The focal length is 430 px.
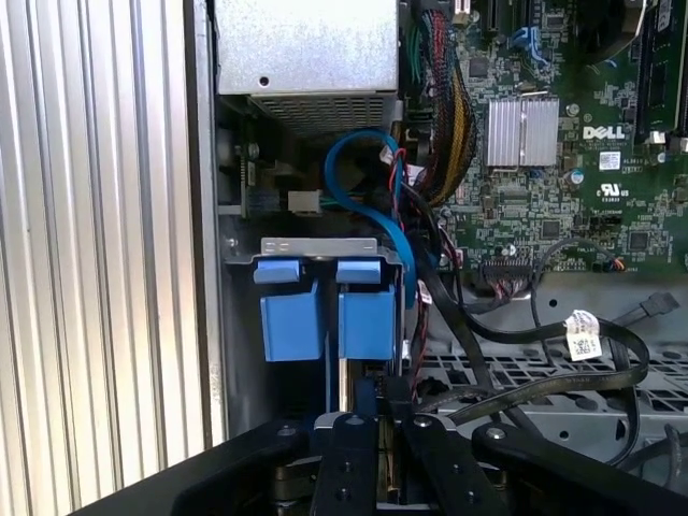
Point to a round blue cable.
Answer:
(367, 151)

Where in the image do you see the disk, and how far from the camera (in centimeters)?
[367, 324], 16.2 centimeters

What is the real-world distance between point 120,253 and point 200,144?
227 mm

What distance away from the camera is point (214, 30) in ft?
0.477

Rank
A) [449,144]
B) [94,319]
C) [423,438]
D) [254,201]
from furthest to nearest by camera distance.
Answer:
[94,319] > [449,144] > [254,201] > [423,438]

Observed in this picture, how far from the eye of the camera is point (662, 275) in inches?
11.42

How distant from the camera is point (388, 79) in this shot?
0.465 ft

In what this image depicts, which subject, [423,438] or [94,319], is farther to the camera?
[94,319]

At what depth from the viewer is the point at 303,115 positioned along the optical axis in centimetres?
17.4

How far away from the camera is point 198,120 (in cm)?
14.4

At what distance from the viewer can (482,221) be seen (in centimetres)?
28.5

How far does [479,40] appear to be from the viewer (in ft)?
0.886

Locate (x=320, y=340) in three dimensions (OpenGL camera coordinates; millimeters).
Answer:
(-9, -30, -168)

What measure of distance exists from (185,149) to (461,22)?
21.2 cm

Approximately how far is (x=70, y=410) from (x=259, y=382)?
24.1 centimetres

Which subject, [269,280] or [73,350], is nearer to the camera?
[269,280]

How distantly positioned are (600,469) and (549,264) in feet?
0.723

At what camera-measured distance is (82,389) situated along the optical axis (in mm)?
349

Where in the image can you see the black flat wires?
(559, 332)

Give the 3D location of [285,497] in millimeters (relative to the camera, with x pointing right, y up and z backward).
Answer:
(-15, -58, -105)
